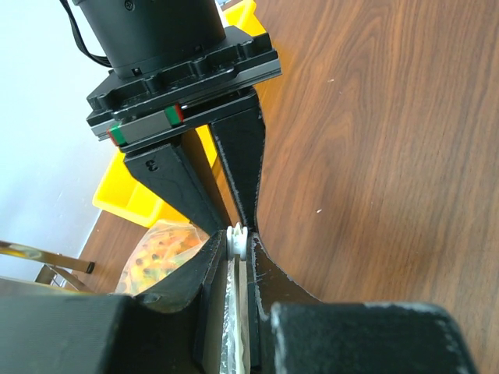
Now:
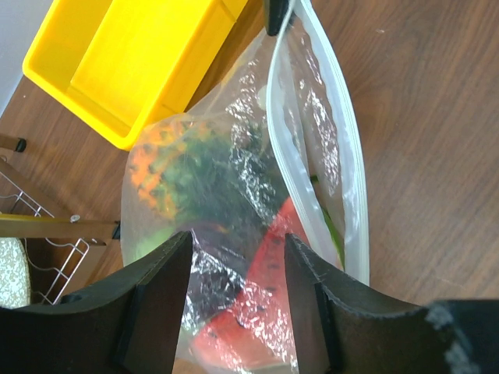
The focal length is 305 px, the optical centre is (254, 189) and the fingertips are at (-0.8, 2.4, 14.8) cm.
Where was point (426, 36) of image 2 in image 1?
[364, 67]
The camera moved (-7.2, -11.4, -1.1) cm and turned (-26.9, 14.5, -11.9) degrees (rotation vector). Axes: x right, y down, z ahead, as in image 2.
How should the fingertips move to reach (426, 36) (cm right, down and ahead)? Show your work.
Match in image 1: (364, 67)
Lens distortion: small
With the camera's turn undone = (364, 67) rotated by (26.9, -14.5, 11.9) degrees = (350, -105)
Shift in y = -105 − 36 = -141 px
Pixels from centre = -105 − 189 = -294 px
Depth = (focal length × move down − pixels from centre × move ahead) / shift = (305 × (-11.4) − (-294) × (-1.1)) / (-141) = (-3477 − 323.4) / (-141) = -3800.4 / (-141) = 27.0 cm
Right of the camera ≈ 15.4 cm
Down from the camera ≈ -13.8 cm
From the fingertips = (right, down, depth) − fingertips = (15.4, -13.8, 27.0) − (-0.8, 2.4, 14.8) = (16.2, -16.2, 12.2) cm
Would closing now pinch that exact spot? no
